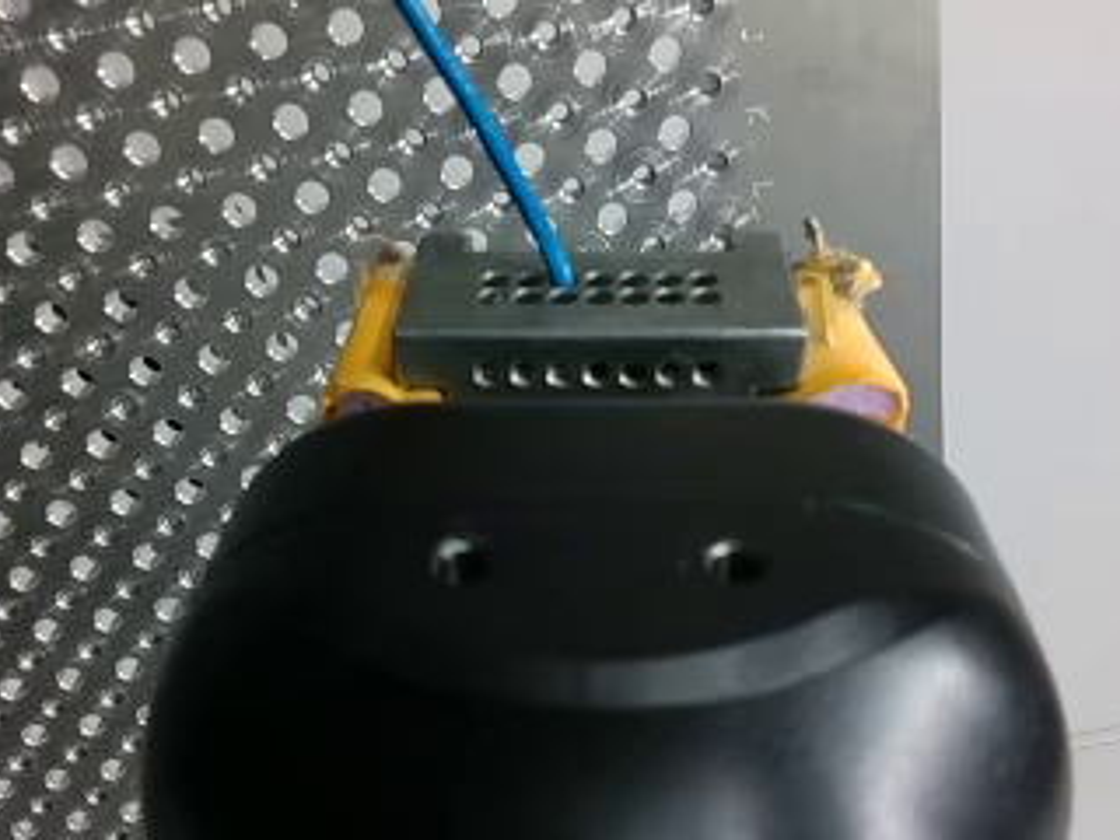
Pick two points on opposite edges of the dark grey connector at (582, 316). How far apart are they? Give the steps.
True span ≈ 4.7 cm
Opposite edges: (397, 316), (803, 316)
Span in pixels = 803 − 397 = 406 px
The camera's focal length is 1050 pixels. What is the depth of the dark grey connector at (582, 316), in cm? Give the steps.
Distance = focal length × true span / span in pixels = 1050 × 4.7 / 406 = 12.2 cm
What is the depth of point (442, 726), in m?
0.070
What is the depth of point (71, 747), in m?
0.364
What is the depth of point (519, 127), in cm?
28.4
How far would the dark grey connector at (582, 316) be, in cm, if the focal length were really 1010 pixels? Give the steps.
Distance = focal length × true span / span in pixels = 1010 × 4.7 / 406 = 11.7 cm
